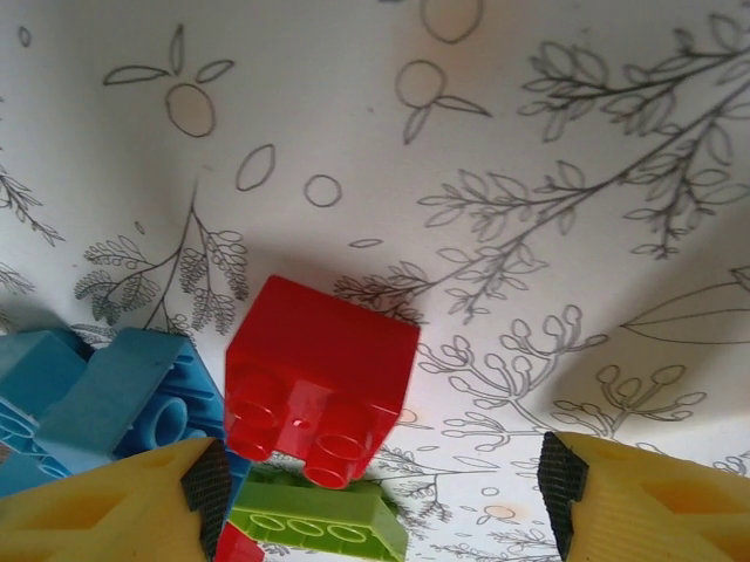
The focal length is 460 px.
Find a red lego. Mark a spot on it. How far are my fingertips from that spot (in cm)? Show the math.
Where the fingertips would meet: at (384, 454), depth ~ 9.3 cm
Red lego: at (320, 376), depth ~ 7.7 cm
Ahead = object depth - fingertip depth = 7.7 - 9.3 = -1.6 cm
Right of the fingertips ~ -1.1 cm
Down from the fingertips ~ -2.0 cm
Total distance = sqrt(ahead**2 + right**2 + down**2) = sqrt((-1.6)**2 + (-1.1)**2 + (-2.0)**2) = 2.8 cm
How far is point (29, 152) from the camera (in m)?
0.082
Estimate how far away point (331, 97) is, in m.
0.061
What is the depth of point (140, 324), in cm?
11.3
